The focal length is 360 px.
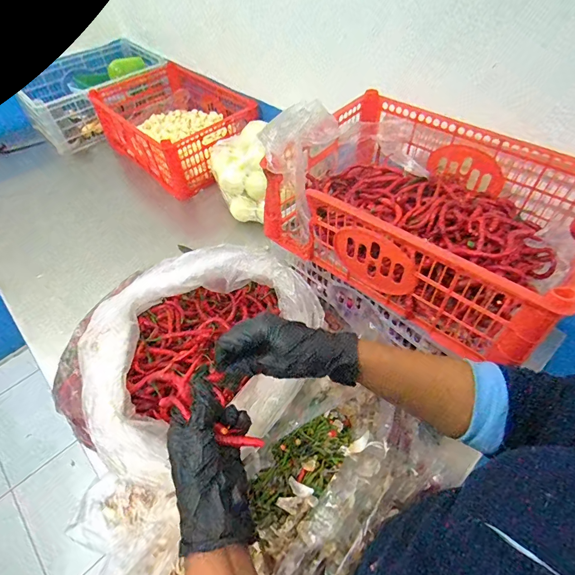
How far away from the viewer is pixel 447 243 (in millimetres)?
479

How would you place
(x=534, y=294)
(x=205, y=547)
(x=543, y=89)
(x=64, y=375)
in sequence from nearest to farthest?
(x=205, y=547)
(x=534, y=294)
(x=543, y=89)
(x=64, y=375)

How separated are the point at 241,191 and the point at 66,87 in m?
0.856

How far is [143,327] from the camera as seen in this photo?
1.866 ft

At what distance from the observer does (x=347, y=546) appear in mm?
390

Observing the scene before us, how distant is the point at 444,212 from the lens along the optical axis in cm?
48.7

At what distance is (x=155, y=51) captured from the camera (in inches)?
47.09

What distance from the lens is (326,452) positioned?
43.1 cm

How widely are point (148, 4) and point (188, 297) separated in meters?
0.996

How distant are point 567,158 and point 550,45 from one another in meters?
0.244

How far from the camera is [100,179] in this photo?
118.5 cm

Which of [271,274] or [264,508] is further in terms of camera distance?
[271,274]

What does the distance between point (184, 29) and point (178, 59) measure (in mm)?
129

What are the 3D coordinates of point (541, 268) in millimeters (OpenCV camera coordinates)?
(337, -25, 483)

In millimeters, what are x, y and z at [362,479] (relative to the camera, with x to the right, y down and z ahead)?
(87, 222, 420)

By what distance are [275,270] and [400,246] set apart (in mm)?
181

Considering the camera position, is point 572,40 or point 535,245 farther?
point 535,245

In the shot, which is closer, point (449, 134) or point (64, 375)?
point (64, 375)

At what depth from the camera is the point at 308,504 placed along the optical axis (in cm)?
39.2

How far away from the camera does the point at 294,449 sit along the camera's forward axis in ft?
1.423

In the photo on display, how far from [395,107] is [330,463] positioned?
1.765 ft

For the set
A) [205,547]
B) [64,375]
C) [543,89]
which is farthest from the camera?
[64,375]

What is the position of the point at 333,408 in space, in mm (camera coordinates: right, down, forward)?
(61, 159, 479)
